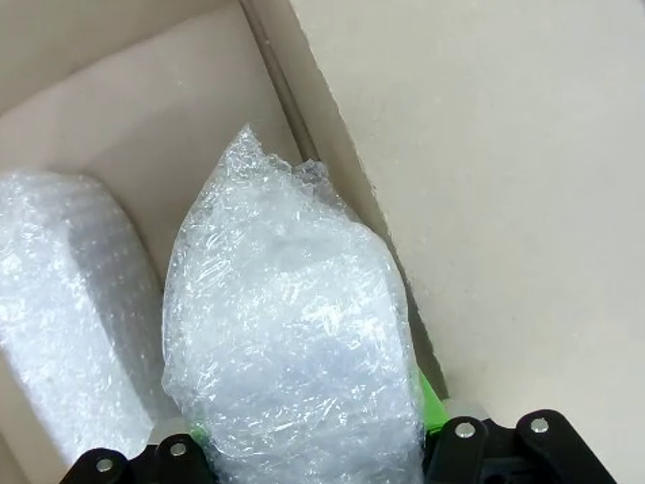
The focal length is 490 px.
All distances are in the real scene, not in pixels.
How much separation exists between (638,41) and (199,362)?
169mm

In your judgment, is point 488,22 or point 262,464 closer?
point 262,464

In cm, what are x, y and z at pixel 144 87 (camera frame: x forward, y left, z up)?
(22.8, 8.9, 7.9)

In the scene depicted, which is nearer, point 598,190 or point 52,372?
point 598,190

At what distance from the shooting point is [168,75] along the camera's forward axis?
22.8 centimetres

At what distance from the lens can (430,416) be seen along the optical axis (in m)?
0.112

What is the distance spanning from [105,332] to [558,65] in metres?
0.183

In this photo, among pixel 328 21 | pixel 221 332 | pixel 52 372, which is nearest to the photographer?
pixel 221 332

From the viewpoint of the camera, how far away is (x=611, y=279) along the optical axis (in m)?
0.145

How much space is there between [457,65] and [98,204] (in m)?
0.156

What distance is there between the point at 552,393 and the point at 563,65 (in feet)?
0.351

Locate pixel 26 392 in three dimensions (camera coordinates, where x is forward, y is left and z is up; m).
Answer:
(0.168, 0.120, -0.062)

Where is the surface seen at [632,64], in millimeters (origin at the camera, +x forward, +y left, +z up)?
(136, -106, 59)

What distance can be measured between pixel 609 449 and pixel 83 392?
0.206m

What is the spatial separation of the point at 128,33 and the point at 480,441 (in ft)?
0.730

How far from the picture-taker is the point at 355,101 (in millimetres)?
136

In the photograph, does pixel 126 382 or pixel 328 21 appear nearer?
pixel 328 21

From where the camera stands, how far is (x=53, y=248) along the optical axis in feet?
0.530

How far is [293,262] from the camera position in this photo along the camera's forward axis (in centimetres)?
9.9

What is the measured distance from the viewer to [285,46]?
170 mm

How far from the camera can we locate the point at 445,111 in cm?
13.7

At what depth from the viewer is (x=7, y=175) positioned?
16.3cm

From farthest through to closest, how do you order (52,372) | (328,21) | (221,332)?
(52,372), (328,21), (221,332)
